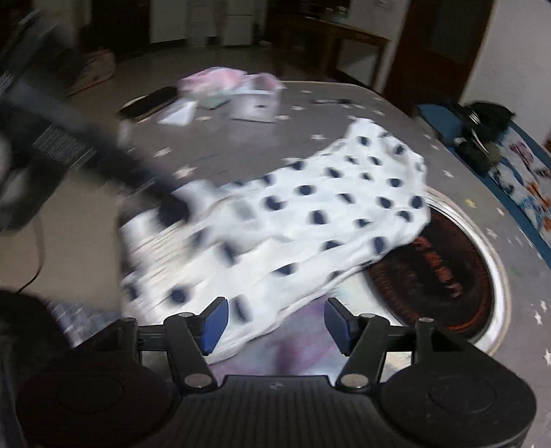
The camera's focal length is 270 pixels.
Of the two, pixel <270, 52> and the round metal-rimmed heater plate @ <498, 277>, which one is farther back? I think pixel <270, 52>.
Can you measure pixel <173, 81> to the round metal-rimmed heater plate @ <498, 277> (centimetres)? Straight line: 295.0 centimetres.
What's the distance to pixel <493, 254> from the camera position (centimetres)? About 33.4 centimetres from the camera.
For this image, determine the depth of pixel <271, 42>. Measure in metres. Around 3.664 metres.
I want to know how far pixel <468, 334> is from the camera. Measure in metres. Its depth is about 0.239 metres.
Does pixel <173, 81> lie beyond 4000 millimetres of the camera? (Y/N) N
